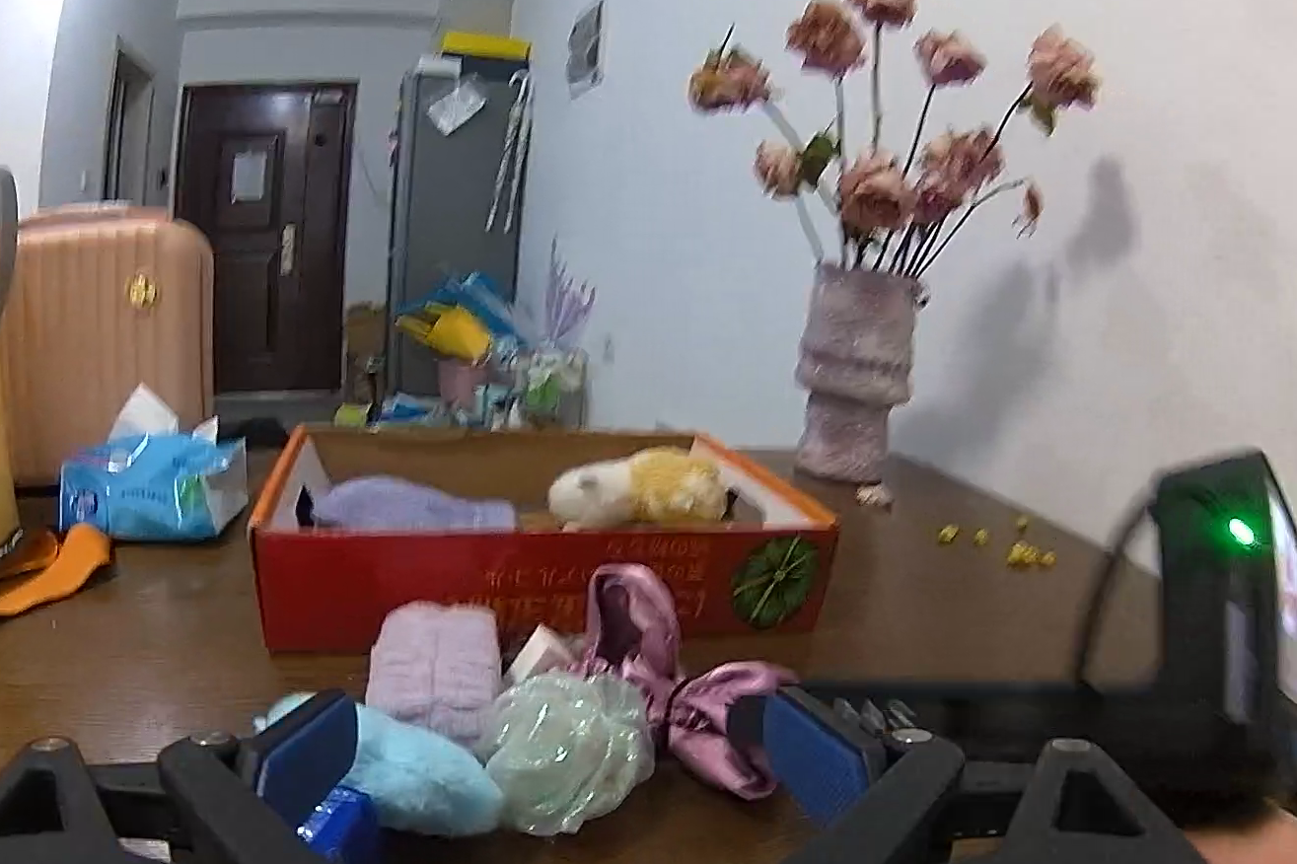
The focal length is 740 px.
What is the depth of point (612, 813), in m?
0.28
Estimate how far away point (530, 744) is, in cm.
25.0
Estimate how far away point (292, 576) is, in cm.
34.6
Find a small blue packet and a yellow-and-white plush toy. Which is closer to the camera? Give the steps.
Small blue packet: at (341, 831), depth ≈ 18.5 cm
Yellow-and-white plush toy: at (637, 491), depth ≈ 54.9 cm
Compare the depths: 18.5 < 54.9
Answer: small blue packet
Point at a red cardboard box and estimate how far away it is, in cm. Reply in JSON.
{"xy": [543, 585], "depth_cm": 38.0}
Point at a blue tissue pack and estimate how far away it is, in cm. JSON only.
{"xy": [149, 486], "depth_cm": 46.5}
